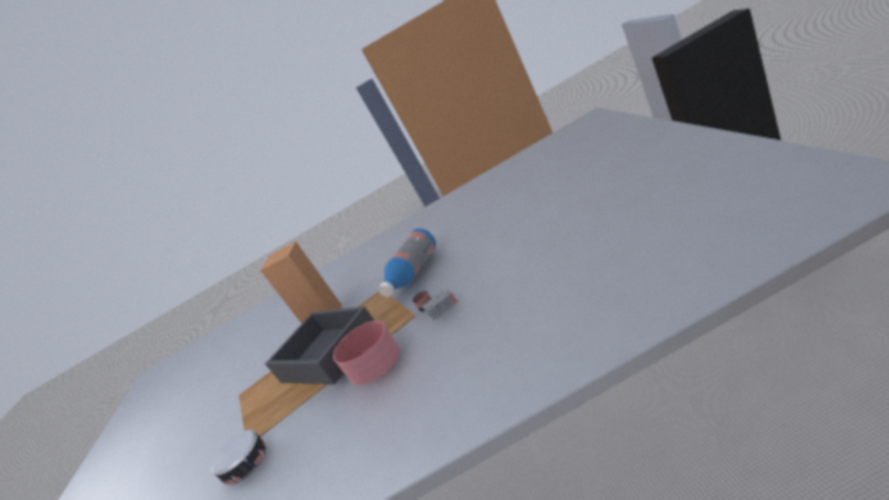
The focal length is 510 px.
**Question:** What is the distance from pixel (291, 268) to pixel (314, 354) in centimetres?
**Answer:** 18.7 centimeters

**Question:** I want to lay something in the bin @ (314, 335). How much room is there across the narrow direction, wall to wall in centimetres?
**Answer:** 13.4 centimeters

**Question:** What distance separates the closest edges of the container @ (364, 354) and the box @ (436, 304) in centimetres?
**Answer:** 7.9 centimeters

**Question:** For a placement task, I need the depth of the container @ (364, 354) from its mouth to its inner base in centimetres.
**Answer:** 4.7 centimeters

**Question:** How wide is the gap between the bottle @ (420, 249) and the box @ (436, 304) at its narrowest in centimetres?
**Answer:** 12.4 centimeters

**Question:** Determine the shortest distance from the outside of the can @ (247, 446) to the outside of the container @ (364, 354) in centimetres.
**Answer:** 17.1 centimeters

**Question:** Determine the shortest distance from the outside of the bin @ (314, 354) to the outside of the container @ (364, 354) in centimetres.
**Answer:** 1.1 centimeters

